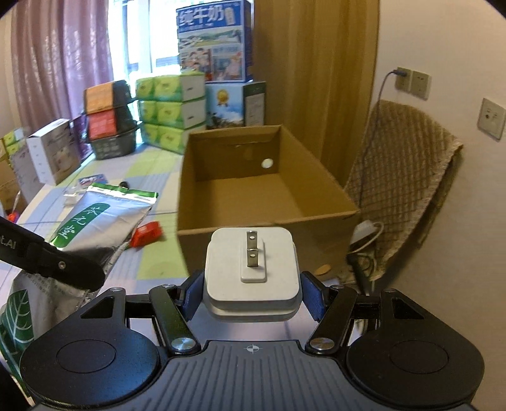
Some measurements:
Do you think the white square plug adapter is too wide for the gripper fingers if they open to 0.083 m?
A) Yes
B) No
B) No
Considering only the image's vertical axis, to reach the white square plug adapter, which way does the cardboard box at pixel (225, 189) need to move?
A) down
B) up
A) down
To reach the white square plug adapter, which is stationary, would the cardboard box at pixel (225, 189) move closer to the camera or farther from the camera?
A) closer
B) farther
A) closer
